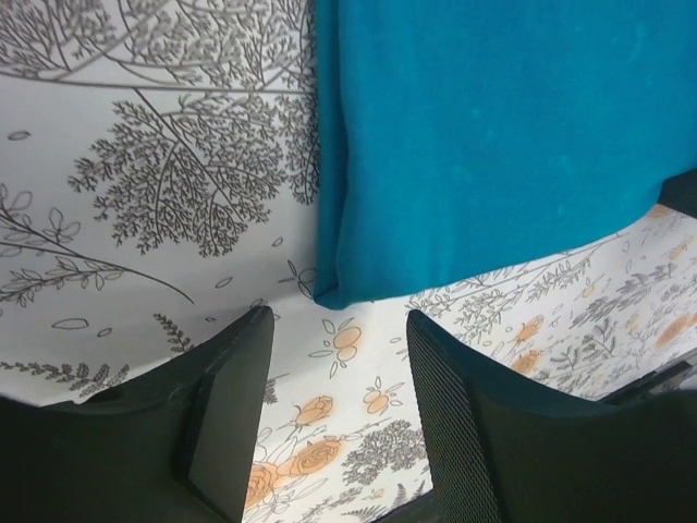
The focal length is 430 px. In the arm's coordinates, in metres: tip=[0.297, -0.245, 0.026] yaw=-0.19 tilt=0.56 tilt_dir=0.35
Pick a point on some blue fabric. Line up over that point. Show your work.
Blue fabric: pixel (497, 135)
Going straight down, the gripper lands at: (330, 310)
Error right in the image ≈ 0.054 m
Error up in the image ≈ 0.058 m
Image right, in the arm's axes = (cos(yaw), sin(yaw)) = (cos(-0.19), sin(-0.19)) = (0.982, -0.189)
Image up, in the arm's axes = (-sin(yaw), cos(yaw)) = (0.189, 0.982)
Move = error right × image right + error up × image up = 0.054 × (0.982, -0.189) + 0.058 × (0.189, 0.982) = (0.064, 0.047) m
New position = tip + move = (0.297, -0.245) + (0.064, 0.047) = (0.361, -0.198) m
Distance to move = √(0.064² + 0.047²) = 0.079 m
Lined up to begin with (within 0.02 m)? 0.079 ≥ 0.02, so no
